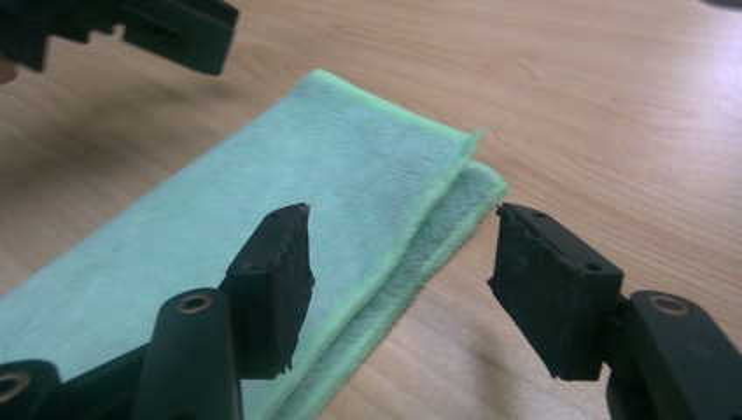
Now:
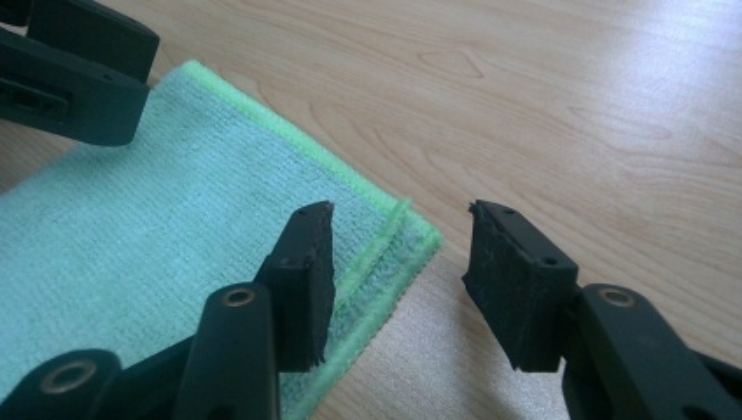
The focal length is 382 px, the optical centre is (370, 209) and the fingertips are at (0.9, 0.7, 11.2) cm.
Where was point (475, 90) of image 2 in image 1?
[532, 89]
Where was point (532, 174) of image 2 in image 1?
[580, 144]
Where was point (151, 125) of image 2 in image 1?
[290, 115]
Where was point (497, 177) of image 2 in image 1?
[552, 147]
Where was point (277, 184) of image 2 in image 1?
[386, 145]
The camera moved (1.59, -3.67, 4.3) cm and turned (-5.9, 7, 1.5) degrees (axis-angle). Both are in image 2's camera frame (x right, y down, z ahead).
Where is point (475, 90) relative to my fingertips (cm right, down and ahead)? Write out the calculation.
In image 1: (532, 89)
Lens distortion: small
Without the rotation = (532, 89) rotated by (5.9, -7, -1.5) degrees = (481, 47)
Shift in y = 47 − 90 = -43 px
Pixels from centre = 47 − 209 = -162 px
Depth = (focal length × move down − pixels from centre × move ahead) / shift = (382 × (-3.67) − (-162) × 4.3) / (-43) = (-1401.94 − (-696.6)) / (-43) = -705.34 / (-43) = 16.4 cm
Right of the camera = (x − centre x) × depth / focal length = (475 − 370) × 16.4 / 382 = 4.5 cm
Down from the camera = (y − centre y) × depth / focal length = (90 − 209) × 16.4 / 382 = -5.1 cm
From the fingertips = (right, down, depth) − fingertips = (4.5, -5.1, 16.4) − (0.9, 0.7, 11.2) = (3.6, -5.8, 5.2) cm
If I closed now, would that point be between the fingertips? no
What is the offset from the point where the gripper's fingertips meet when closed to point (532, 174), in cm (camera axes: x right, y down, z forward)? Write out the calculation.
In image 1: (580, 144)
Lens distortion: small
Without the rotation = (580, 144) rotated by (5.9, -7, -1.5) degrees = (525, 103)
Shift in y = 103 − 174 = -71 px
Pixels from centre = 103 − 209 = -106 px
Depth = (focal length × move down − pixels from centre × move ahead) / shift = (382 × (-3.67) − (-106) × 4.3) / (-71) = (-1401.94 − (-455.8)) / (-71) = -946.14 / (-71) = 13.3 cm
Right of the camera = (x − centre x) × depth / focal length = (532 − 370) × 13.3 / 382 = 5.6 cm
Down from the camera = (y − centre y) × depth / focal length = (174 − 209) × 13.3 / 382 = -1.2 cm
From the fingertips = (right, down, depth) − fingertips = (5.6, -1.2, 13.3) − (0.9, 0.7, 11.2) = (4.7, -1.9, 2.1) cm
If I closed now, would that point be between the fingertips? no
